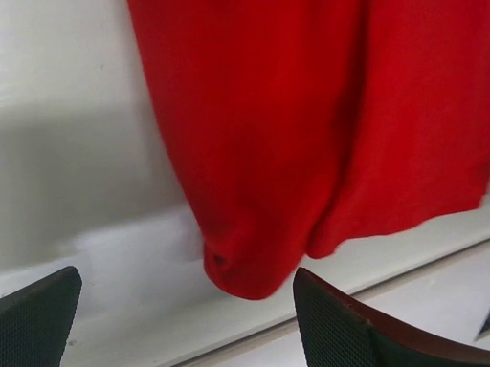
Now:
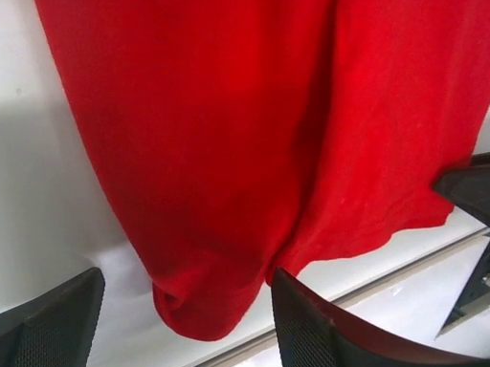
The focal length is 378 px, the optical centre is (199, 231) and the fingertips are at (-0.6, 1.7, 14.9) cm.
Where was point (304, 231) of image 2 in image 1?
[343, 202]
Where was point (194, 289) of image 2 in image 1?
[241, 253]
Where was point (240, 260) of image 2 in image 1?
[282, 228]
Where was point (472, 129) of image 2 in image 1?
out of view
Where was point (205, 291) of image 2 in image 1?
[251, 255]
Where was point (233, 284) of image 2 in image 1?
[277, 249]
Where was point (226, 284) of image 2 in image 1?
[270, 249]
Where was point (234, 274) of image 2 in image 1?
[278, 241]
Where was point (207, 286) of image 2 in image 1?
[253, 250]
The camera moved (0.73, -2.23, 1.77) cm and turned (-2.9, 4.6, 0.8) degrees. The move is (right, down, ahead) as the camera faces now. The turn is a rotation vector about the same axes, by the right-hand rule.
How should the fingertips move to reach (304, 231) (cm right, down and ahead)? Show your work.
In image 1: (343, 202)
Lens distortion: small
Without the rotation = (343, 202) rotated by (2.9, -4.6, -0.8) degrees = (309, 182)
Shift in y = 182 - 231 = -49 px
Pixels from centre = 182 - 231 = -49 px
Depth = (focal length * move down - pixels from centre * move ahead) / shift = (378 * (-2.23) - (-49) * 1.77) / (-49) = (-842.94 - (-86.73)) / (-49) = -756.21 / (-49) = 15.4 cm
Right of the camera = (x - centre x) * depth / focal length = (304 - 199) * 15.4 / 378 = 4.3 cm
Down from the camera = (y - centre y) * depth / focal length = (231 - 231) * 15.4 / 378 = 0.0 cm
Offset = (right, down, depth) - fingertips = (4.3, 0.0, 15.4) - (-0.6, 1.7, 14.9) = (4.9, -1.7, 0.5) cm
Between the fingers? no
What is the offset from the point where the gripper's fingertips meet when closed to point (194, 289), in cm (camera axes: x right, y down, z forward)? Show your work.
In image 1: (241, 253)
Lens distortion: small
Without the rotation = (241, 253) rotated by (2.9, -4.6, -0.8) degrees = (211, 233)
Shift in y = 233 - 289 = -56 px
Pixels from centre = 233 - 231 = 2 px
Depth = (focal length * move down - pixels from centre * move ahead) / shift = (378 * (-2.23) - 2 * 1.77) / (-56) = (-842.94 - 3.54) / (-56) = -846.48 / (-56) = 15.1 cm
Right of the camera = (x - centre x) * depth / focal length = (194 - 199) * 15.1 / 378 = -0.2 cm
Down from the camera = (y - centre y) * depth / focal length = (289 - 231) * 15.1 / 378 = 2.3 cm
Offset = (right, down, depth) - fingertips = (-0.2, 2.3, 15.1) - (-0.6, 1.7, 14.9) = (0.4, 0.6, 0.2) cm
Between the fingers? yes
